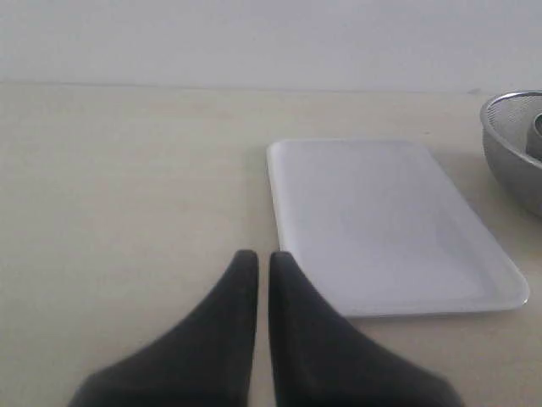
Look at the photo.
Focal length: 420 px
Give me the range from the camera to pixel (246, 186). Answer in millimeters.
~445 mm.
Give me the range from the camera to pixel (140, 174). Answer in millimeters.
~453 mm.
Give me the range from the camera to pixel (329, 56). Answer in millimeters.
~633 mm.
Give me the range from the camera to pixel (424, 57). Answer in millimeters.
~641 mm.
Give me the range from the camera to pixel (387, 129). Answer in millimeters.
~568 mm.
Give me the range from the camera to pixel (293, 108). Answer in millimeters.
~612 mm.
